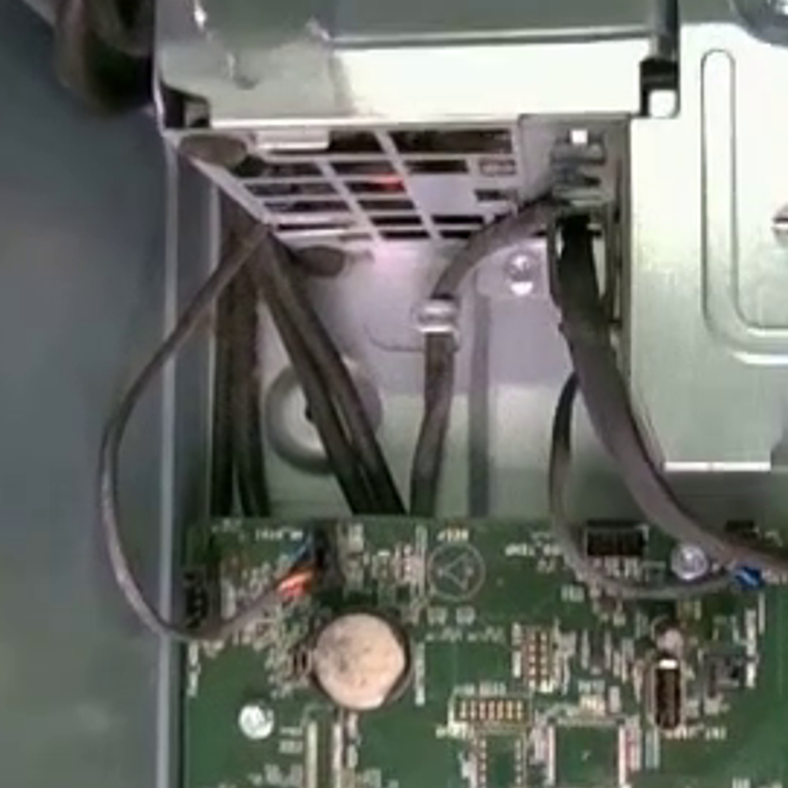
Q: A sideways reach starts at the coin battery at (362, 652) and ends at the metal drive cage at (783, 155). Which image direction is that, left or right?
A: right
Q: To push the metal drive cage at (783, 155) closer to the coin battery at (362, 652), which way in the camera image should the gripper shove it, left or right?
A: left
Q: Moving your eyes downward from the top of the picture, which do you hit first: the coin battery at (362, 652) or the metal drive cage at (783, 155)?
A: the metal drive cage
